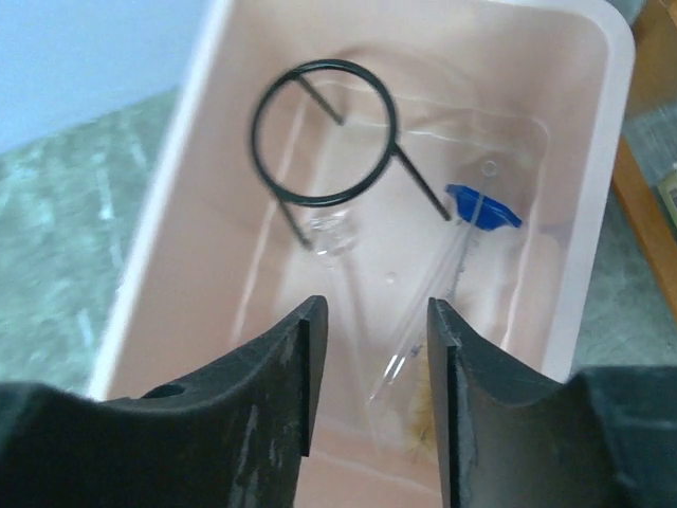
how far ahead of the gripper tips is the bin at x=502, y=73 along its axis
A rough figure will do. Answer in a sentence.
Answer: The gripper's remaining advance to be level with the bin at x=502, y=73 is 17 cm.
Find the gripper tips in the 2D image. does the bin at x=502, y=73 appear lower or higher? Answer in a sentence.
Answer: In the 2D image, the bin at x=502, y=73 appears higher than the gripper tips.
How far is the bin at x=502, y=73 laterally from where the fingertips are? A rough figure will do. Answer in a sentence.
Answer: Measured left/right from the fingertips, the bin at x=502, y=73 sits 7 cm to the right.
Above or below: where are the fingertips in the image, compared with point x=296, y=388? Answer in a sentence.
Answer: The fingertips appear above point x=296, y=388 in the image.
